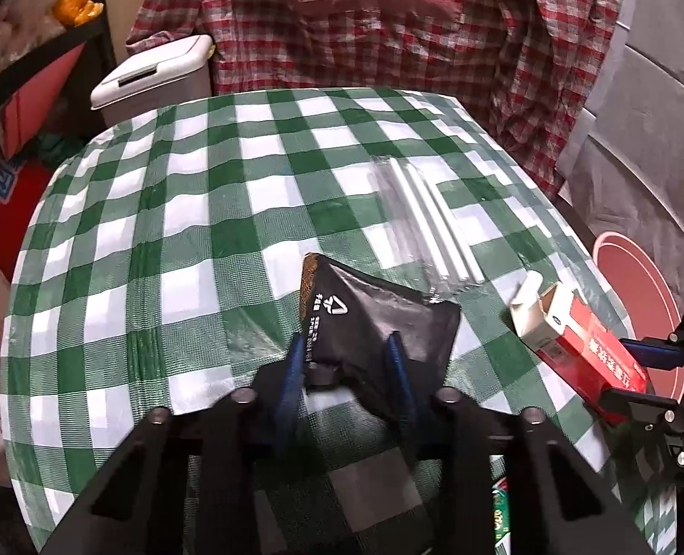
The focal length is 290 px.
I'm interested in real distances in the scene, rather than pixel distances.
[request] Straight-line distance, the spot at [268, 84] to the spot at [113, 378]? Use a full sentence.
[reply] Measured point to point, the spot at [268, 84] and the spot at [113, 378] are 0.623 m apart.
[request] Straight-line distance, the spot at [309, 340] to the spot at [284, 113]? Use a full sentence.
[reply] Measured point to point, the spot at [309, 340] and the spot at [284, 113] are 0.213 m apart.
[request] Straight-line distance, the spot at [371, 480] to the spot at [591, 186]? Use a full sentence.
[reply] Measured point to point, the spot at [371, 480] and the spot at [591, 186] are 0.520 m apart.
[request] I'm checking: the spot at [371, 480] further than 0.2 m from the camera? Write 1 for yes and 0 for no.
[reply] 0
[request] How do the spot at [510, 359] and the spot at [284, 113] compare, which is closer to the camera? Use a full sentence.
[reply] In the depth comparison of the spot at [510, 359] and the spot at [284, 113], the closer one is the spot at [510, 359].
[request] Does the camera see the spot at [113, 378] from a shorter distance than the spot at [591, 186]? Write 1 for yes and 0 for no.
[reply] 1
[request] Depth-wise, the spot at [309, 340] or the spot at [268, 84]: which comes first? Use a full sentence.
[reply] In the depth comparison of the spot at [309, 340] and the spot at [268, 84], the closer one is the spot at [309, 340].
